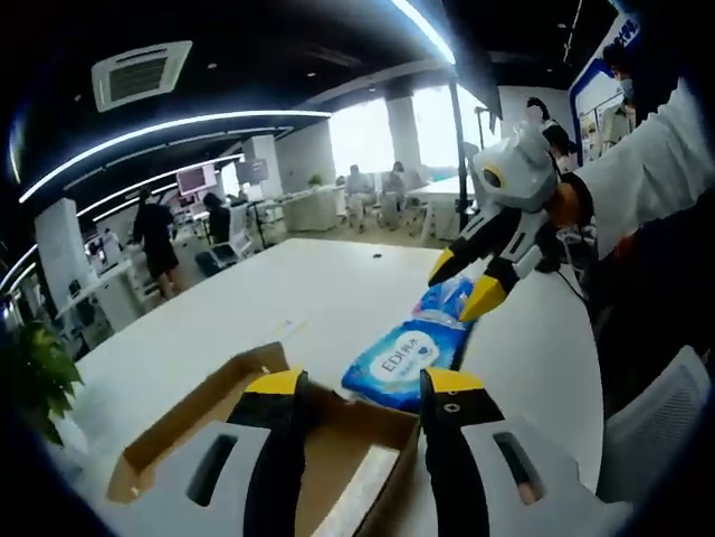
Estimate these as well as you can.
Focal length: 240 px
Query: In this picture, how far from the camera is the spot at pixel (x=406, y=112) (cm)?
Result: The distance from the camera to the spot at pixel (x=406, y=112) is 406.1 centimeters.
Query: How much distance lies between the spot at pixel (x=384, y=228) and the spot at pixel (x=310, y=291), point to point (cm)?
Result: The direct distance between the spot at pixel (x=384, y=228) and the spot at pixel (x=310, y=291) works out to 328.0 centimeters.
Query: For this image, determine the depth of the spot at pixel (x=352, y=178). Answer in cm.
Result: From where the picture was taken, the spot at pixel (x=352, y=178) is about 386.8 centimeters away.
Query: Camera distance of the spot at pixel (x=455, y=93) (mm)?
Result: The spot at pixel (x=455, y=93) appears at a camera distance of 705 millimeters.
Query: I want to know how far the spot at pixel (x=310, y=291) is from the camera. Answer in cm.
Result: The estimated depth of the spot at pixel (x=310, y=291) from the camera is 60.7 centimeters.
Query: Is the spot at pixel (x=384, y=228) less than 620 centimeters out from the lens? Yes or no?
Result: yes
